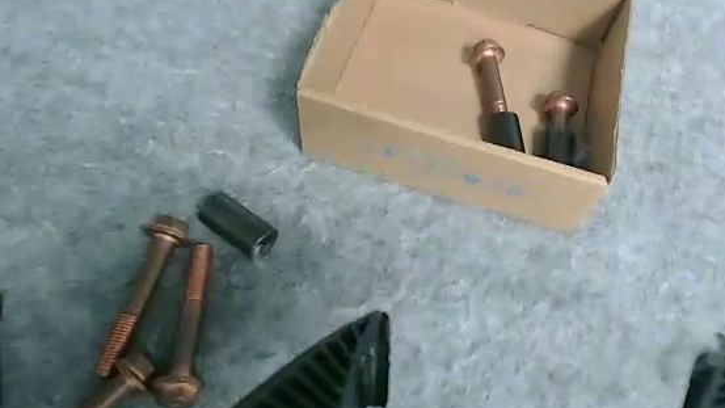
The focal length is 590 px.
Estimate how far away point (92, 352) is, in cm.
25.7
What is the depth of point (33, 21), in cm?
33.3
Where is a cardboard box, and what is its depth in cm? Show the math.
Position in the image: (433, 158)
Opposite edges: (322, 25), (619, 114)
Apparent size = √((619 - 322)² + (114 - 25)²) = 310 px
True size ≈ 15.8 cm
Depth = focal length · true size / apparent size = 590 · 15.8 / 310 = 30.1 cm
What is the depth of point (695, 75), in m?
0.394
